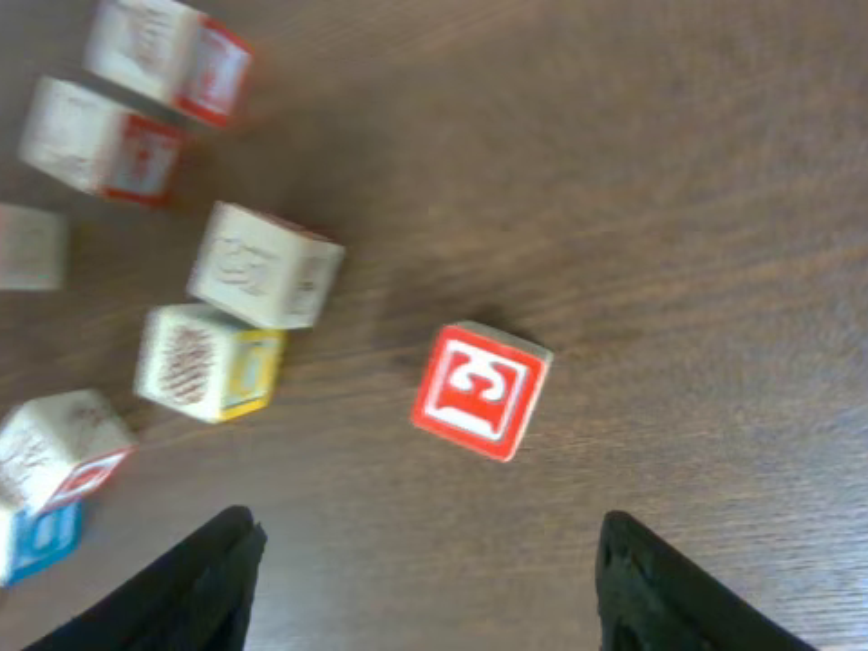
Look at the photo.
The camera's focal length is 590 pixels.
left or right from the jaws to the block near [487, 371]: Right
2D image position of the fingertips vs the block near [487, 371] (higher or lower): Lower
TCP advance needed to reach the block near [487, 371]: 2.7 in
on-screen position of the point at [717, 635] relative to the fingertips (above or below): Below
